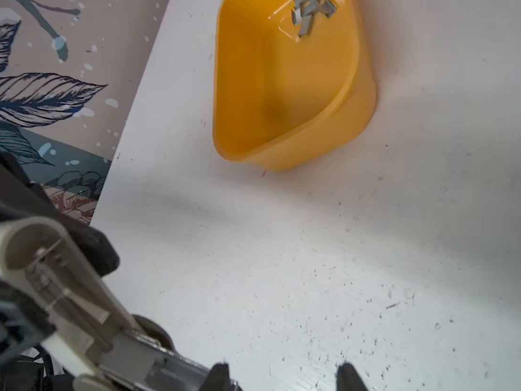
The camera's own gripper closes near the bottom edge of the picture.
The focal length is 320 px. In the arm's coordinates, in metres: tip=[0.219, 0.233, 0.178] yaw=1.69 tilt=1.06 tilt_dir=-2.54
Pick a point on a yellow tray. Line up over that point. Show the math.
Yellow tray: at (362, 97)
Where the gripper would land: (436, 360)
Error right in the image ≈ -0.010 m
Error up in the image ≈ 0.180 m
Image right, in the arm's axes = (cos(yaw), sin(yaw)) = (cos(1.69), sin(1.69)) = (-0.119, 0.993)
Image up, in the arm's axes = (-sin(yaw), cos(yaw)) = (-0.993, -0.119)
Move = error right × image right + error up × image up = -0.010 × (-0.119, 0.993) + 0.180 × (-0.993, -0.119) = (-0.178, -0.031) m
New position = tip + move = (0.219, 0.233) + (-0.178, -0.031) = (0.041, 0.202) m
Length of the move = √((-0.178)² + (-0.031)²) = 0.181 m
Already lined up (within 0.02 m)? 0.181 ≥ 0.02, so no
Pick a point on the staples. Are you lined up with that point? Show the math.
Staples: at (313, 7)
Where the gripper would land: (436, 360)
Error right in the image ≈ -0.063 m
Error up in the image ≈ 0.347 m
Image right, in the arm's axes = (cos(yaw), sin(yaw)) = (cos(1.69), sin(1.69)) = (-0.119, 0.993)
Image up, in the arm's axes = (-sin(yaw), cos(yaw)) = (-0.993, -0.119)
Move = error right × image right + error up × image up = -0.063 × (-0.119, 0.993) + 0.347 × (-0.993, -0.119) = (-0.337, -0.104) m
New position = tip + move = (0.219, 0.233) + (-0.337, -0.104) = (-0.118, 0.129) m
Length of the move = √((-0.337)² + (-0.104)²) = 0.353 m
Lined up (within 0.02 m)? 0.353 ≥ 0.02, so no
